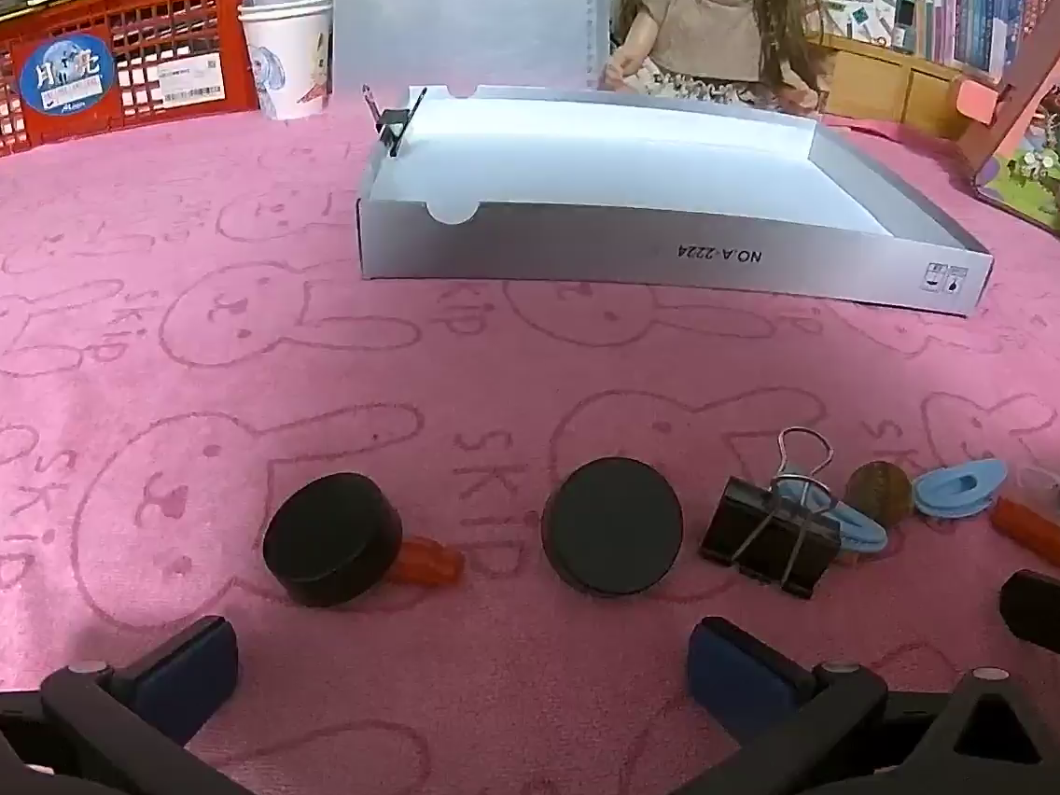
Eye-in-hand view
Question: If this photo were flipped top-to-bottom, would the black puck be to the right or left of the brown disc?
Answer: left

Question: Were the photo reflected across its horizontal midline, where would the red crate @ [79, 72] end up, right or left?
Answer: left

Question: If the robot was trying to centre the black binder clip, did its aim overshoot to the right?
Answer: no

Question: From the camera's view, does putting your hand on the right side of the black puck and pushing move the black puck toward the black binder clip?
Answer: no

